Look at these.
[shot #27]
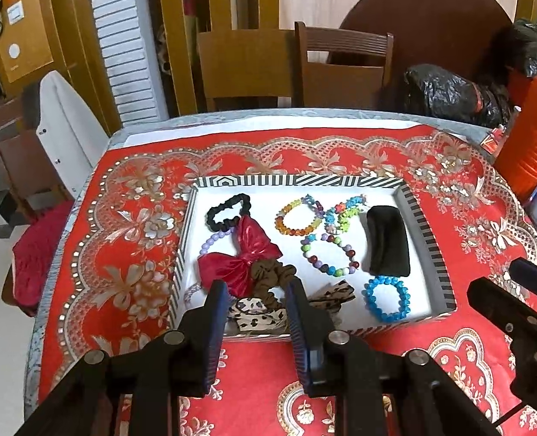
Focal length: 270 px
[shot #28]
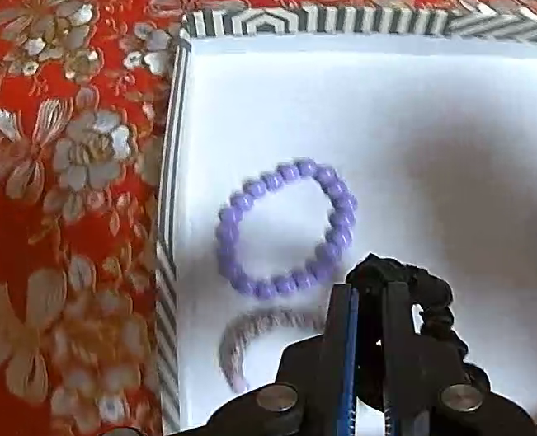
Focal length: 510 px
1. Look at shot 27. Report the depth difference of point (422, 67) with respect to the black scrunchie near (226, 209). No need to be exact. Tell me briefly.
Estimated 13 in.
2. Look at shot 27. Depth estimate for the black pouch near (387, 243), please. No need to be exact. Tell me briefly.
About 13 in.
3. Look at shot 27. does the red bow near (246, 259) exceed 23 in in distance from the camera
no
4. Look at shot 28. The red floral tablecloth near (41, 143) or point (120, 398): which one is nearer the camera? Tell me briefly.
Looks like point (120, 398).
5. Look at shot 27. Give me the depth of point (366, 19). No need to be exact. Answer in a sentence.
The camera is 33 in from point (366, 19).
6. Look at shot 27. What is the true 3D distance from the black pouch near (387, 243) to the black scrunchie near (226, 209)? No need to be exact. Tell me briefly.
9 in
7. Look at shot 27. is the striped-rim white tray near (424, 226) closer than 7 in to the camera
no
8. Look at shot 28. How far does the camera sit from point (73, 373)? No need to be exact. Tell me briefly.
9 in from the camera.
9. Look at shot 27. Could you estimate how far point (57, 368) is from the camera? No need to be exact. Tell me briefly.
8 in from the camera.
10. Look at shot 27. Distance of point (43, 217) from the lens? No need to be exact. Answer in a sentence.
It's about 31 in away.
